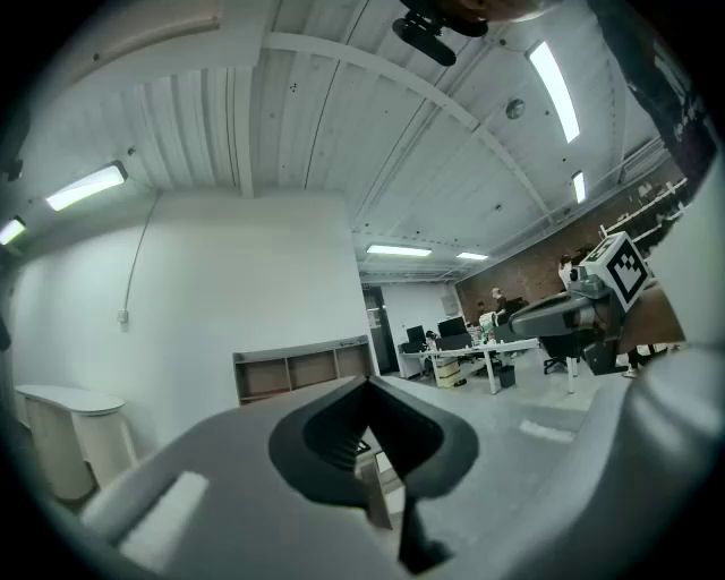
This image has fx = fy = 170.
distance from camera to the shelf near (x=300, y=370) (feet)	3.4
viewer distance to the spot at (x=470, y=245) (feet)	11.6
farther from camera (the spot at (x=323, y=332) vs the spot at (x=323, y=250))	spot at (x=323, y=250)
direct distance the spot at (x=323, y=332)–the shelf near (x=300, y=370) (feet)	1.0
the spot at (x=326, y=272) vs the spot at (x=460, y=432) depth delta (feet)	4.3
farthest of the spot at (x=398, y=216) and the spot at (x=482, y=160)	spot at (x=398, y=216)
